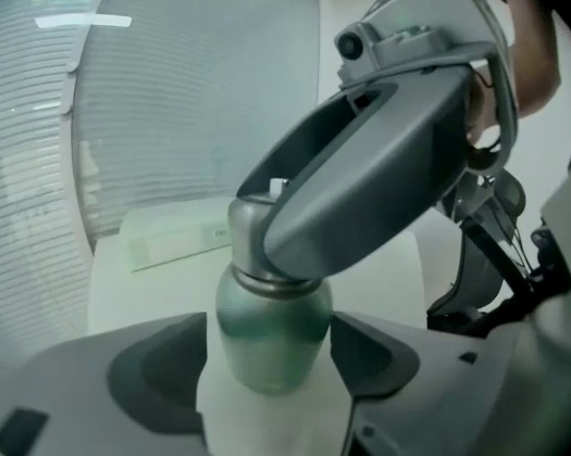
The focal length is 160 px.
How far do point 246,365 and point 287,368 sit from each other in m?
0.023

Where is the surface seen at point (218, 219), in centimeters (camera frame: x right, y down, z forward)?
(-12.2, -1.6, 28.2)

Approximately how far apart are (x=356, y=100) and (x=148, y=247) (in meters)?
0.296

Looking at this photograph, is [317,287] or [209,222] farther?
[209,222]

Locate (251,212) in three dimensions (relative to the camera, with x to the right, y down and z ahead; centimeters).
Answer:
(-1.3, -0.6, 6.3)

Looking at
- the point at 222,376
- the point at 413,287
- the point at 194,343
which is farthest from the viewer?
the point at 413,287

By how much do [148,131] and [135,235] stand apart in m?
0.327

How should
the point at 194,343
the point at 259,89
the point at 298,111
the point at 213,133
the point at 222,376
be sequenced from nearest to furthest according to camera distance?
1. the point at 194,343
2. the point at 222,376
3. the point at 213,133
4. the point at 259,89
5. the point at 298,111

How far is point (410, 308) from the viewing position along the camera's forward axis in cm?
18.9

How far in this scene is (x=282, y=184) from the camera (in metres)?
0.079

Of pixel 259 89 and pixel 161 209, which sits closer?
pixel 161 209

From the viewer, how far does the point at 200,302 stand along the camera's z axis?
16.9 centimetres

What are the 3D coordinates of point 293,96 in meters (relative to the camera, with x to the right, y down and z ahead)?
(0.050, -0.656, 0.697)

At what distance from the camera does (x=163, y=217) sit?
0.877 feet

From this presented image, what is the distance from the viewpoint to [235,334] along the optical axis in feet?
0.219

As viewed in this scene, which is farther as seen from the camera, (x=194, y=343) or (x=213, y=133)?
(x=213, y=133)

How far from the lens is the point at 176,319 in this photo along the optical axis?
0.060 metres

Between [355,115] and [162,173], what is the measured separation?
1.607ft

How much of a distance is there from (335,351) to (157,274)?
253mm

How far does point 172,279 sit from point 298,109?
92.1 centimetres

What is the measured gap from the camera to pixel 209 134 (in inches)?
17.83

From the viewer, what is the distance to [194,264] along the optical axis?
23.8 cm

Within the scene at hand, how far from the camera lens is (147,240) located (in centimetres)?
19.7
